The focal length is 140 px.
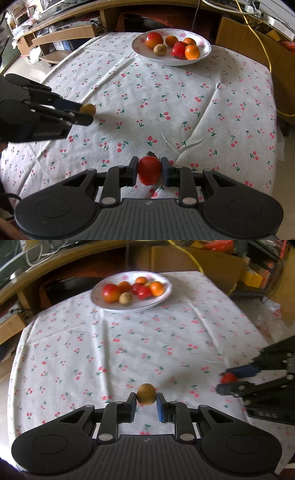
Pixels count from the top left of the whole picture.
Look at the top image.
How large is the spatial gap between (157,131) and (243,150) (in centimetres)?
12.9

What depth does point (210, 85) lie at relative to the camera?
22.5cm

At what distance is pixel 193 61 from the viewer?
0.718 feet

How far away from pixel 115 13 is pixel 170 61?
0.387 meters

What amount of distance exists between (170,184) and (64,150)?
17.5cm

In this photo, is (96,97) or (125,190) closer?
(125,190)

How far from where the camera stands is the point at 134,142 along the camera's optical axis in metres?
0.185

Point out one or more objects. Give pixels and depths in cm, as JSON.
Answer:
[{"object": "white plate", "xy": [206, 53], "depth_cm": 23.3}, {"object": "red fruit", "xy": [149, 170], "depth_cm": 12.7}]

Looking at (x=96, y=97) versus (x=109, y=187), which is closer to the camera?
(x=109, y=187)

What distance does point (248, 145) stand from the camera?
16.2 cm

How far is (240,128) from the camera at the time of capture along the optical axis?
0.176m

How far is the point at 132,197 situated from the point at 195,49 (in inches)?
10.71

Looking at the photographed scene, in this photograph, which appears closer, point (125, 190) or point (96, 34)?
point (125, 190)

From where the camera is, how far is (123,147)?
0.182 metres

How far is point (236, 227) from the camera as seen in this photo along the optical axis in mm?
34

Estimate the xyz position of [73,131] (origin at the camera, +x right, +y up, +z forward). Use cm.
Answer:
(-12.4, -0.4, 20.1)

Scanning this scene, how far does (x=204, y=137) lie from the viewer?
178 mm

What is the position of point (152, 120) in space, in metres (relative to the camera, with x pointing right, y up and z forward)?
(0.005, 0.012, 0.199)
